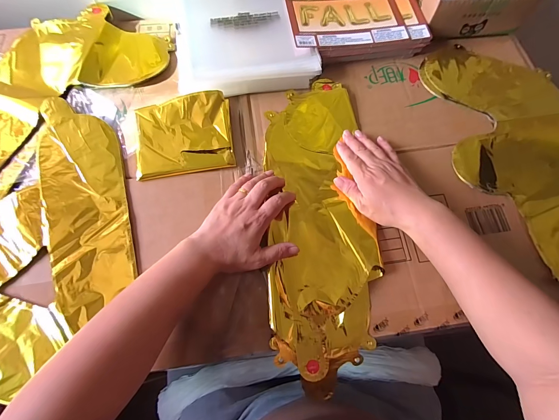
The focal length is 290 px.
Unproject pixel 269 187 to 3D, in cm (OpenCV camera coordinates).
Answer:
(-1.3, -3.0, 37.6)

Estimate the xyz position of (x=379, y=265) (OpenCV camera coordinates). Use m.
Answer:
(0.128, 0.071, 0.370)

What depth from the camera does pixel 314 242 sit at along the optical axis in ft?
1.27

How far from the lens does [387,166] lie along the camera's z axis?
38.1 cm

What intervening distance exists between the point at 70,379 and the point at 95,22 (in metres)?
0.55

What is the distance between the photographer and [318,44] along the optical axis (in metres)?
0.47

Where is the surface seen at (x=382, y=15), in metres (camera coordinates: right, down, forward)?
(0.178, -0.337, 0.499)

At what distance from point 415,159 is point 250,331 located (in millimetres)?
346

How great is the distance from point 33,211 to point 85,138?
0.404ft

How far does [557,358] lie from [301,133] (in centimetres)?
38.3

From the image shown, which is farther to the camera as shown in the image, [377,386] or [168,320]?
[377,386]

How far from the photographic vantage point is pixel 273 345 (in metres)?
0.35

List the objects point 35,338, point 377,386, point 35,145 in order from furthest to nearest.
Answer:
point 377,386, point 35,145, point 35,338

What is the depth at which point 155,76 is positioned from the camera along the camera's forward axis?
486 mm

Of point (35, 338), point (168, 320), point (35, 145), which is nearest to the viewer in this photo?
point (168, 320)

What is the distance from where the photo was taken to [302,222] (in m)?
0.40

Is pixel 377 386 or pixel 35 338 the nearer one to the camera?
pixel 35 338

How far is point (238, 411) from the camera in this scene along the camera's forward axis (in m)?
0.47

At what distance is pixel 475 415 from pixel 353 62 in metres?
0.78

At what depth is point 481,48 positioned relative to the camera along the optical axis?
52.8 cm

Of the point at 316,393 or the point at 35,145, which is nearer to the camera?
the point at 316,393

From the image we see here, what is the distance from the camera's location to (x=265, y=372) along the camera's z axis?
21.70 inches

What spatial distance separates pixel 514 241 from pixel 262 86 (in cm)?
43.8
